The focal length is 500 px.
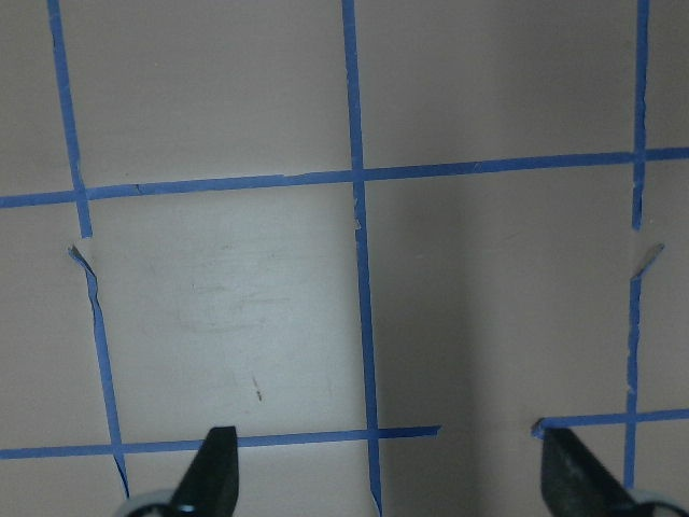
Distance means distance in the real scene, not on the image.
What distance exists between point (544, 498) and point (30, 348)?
466mm

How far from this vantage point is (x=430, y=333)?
454mm

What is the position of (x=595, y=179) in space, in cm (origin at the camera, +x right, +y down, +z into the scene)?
(21.4, -7.0, 43.0)

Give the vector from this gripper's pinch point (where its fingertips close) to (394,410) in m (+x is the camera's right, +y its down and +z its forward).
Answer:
(0.031, 0.083, 0.306)

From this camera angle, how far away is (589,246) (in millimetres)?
440

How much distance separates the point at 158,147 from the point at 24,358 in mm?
233

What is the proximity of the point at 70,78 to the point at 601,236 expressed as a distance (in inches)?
18.64

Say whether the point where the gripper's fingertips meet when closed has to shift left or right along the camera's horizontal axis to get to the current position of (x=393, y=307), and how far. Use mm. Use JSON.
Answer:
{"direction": "right", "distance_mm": 29}

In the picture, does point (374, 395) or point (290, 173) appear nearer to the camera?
point (290, 173)

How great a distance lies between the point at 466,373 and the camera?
1.509 ft

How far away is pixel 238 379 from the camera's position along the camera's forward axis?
1.511 ft

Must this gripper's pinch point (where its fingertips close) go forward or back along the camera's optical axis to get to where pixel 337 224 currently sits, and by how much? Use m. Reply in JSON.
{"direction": "forward", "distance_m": 0.277}

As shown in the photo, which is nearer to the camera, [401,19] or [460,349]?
[401,19]

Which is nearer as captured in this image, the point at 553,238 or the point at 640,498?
the point at 553,238

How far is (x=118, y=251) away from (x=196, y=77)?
0.165 metres

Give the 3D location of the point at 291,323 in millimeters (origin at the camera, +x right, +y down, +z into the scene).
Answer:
(-51, 57, 452)

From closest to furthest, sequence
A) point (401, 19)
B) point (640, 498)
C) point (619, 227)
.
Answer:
point (401, 19), point (619, 227), point (640, 498)

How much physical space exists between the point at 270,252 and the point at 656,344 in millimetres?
360

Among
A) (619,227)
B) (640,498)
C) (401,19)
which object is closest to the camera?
(401,19)

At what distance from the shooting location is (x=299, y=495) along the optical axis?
1.576 ft

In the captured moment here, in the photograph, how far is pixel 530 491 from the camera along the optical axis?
48.0cm

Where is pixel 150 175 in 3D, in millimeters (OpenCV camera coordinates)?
(-170, -74, 430)

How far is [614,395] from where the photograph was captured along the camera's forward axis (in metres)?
0.463

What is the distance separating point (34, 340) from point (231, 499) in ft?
1.320

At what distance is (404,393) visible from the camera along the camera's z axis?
0.463 meters

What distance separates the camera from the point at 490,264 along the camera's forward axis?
443 millimetres

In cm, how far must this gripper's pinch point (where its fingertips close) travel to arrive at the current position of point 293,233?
29.6
